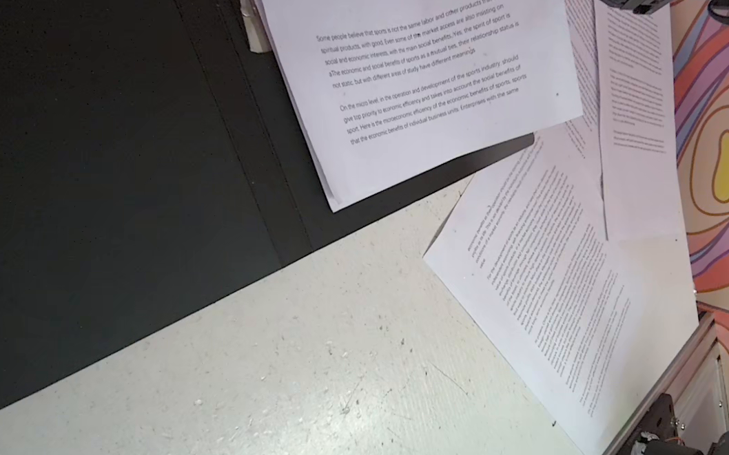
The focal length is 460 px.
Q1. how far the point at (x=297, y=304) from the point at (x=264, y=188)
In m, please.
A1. ~0.06 m

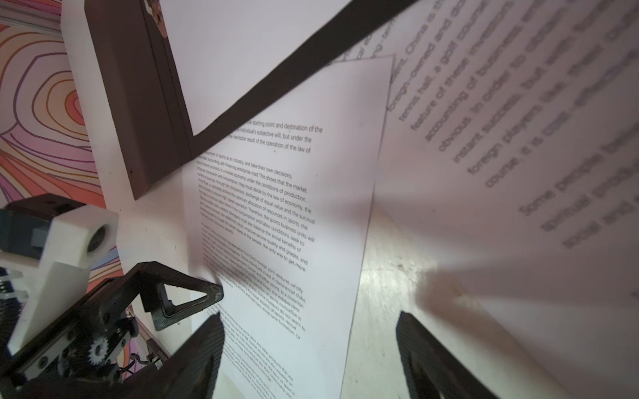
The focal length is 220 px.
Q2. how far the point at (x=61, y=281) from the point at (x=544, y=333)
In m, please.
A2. ~0.26 m

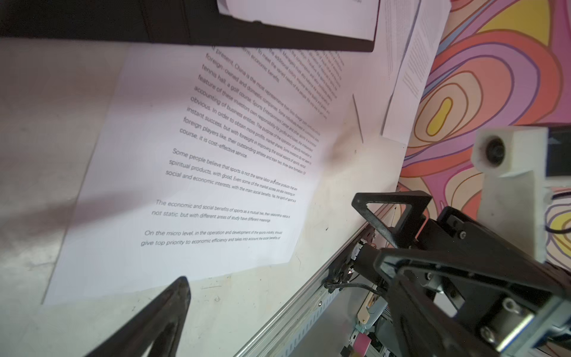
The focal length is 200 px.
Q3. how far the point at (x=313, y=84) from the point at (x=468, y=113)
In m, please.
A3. ~0.51 m

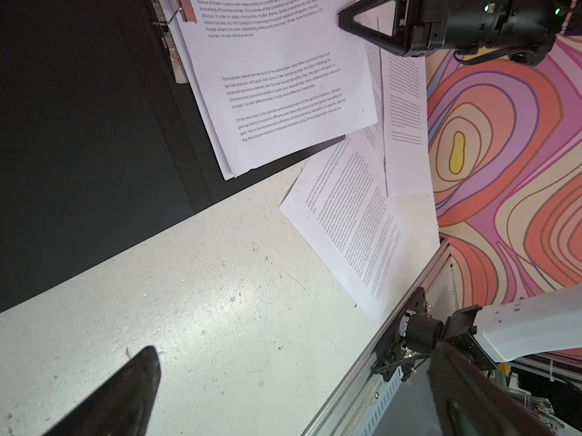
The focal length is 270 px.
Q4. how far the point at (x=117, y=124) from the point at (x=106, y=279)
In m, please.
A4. ~0.11 m

